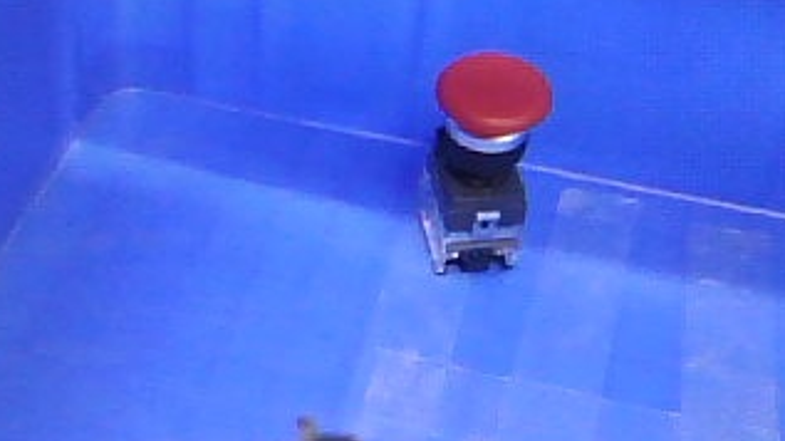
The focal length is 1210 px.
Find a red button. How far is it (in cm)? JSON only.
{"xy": [496, 95], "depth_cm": 37.9}
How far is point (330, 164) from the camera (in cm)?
45.8
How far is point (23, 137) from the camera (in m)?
0.429
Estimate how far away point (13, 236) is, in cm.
42.8
